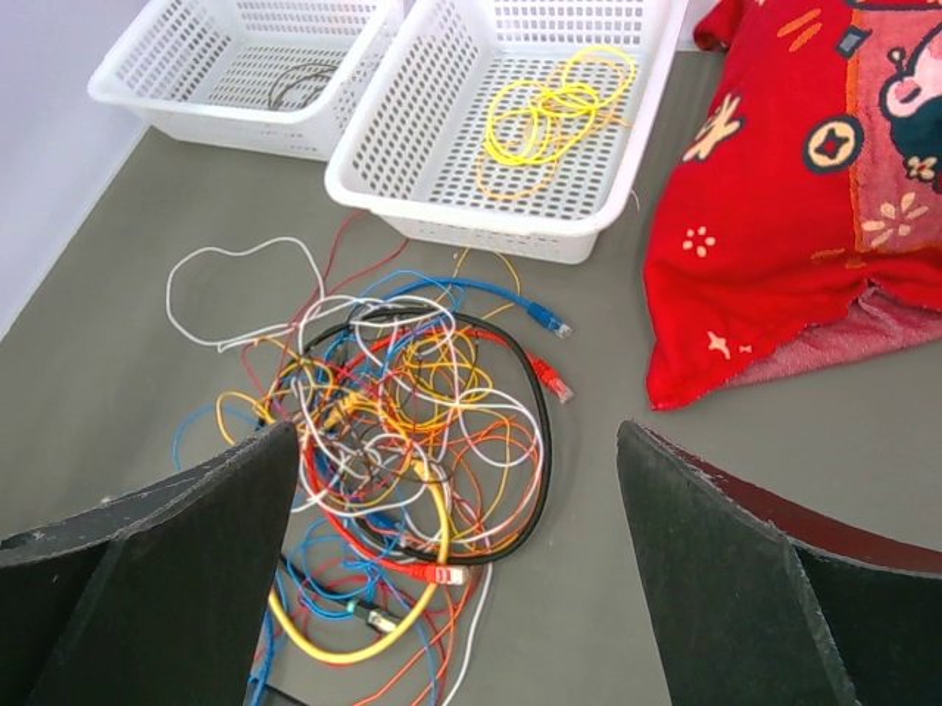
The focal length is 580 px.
1. Please report the distance between the fingertips and the red patterned cushion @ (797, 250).
37.6 centimetres
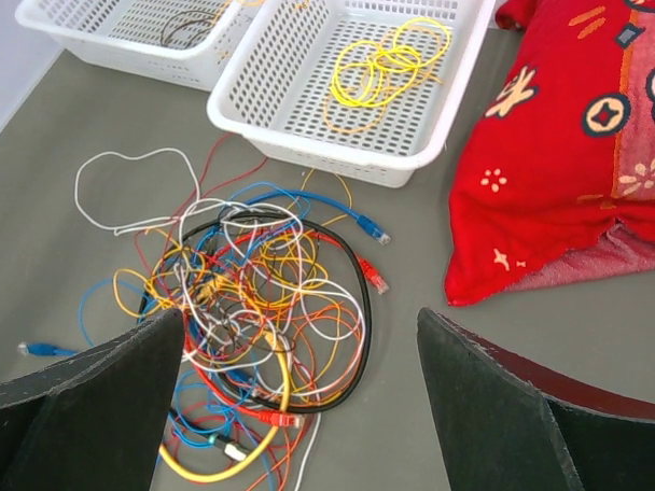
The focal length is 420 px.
2. Please report the distance between the fingertips and the red patterned cushion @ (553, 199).
36.7 centimetres
